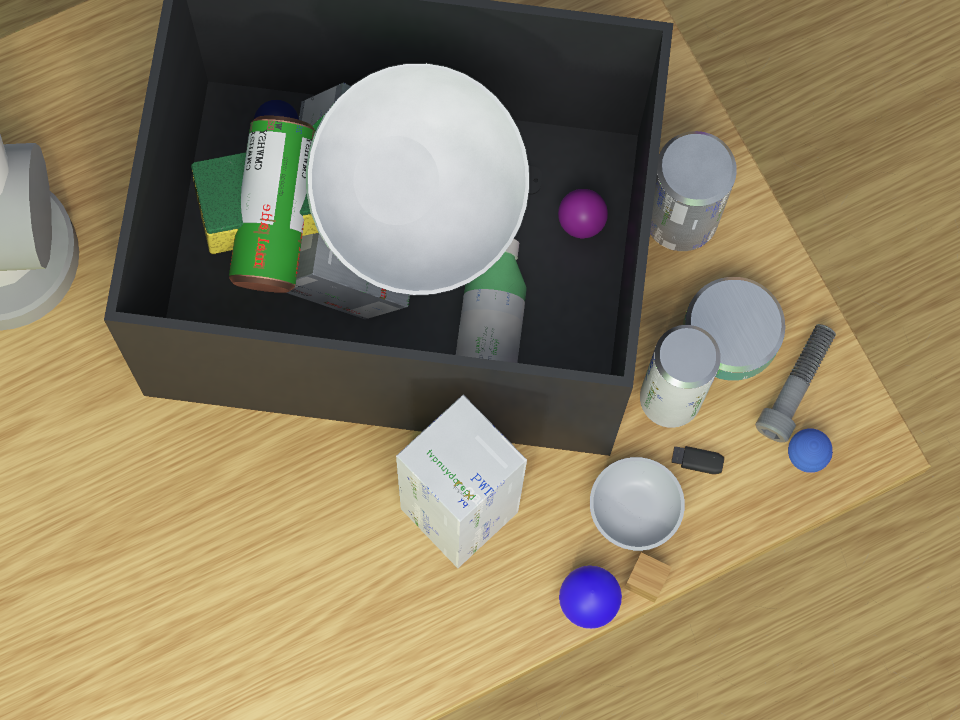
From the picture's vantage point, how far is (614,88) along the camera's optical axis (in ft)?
5.757

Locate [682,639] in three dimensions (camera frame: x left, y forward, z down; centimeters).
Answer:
(-24.8, 255.4, 34.3)

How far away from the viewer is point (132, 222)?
1.587 meters

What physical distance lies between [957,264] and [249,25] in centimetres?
127.1

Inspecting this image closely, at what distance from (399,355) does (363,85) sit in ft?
0.709

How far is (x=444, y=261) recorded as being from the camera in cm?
166.3

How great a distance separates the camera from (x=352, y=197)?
166.1 centimetres

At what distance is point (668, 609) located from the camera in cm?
256.4

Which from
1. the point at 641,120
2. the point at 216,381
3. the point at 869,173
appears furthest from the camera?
the point at 869,173

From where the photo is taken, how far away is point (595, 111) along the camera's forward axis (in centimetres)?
180.6

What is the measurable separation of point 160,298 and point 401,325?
0.207 metres

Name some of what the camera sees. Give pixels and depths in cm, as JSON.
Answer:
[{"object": "can", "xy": [691, 190], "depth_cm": 170.5}]

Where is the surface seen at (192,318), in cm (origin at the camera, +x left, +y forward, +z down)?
(24.7, 179.1, -3.6)

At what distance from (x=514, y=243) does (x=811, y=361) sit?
27.2 centimetres

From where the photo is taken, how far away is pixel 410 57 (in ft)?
5.732

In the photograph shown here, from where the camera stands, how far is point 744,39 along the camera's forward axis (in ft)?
9.113

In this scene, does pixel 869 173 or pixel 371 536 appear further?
pixel 869 173
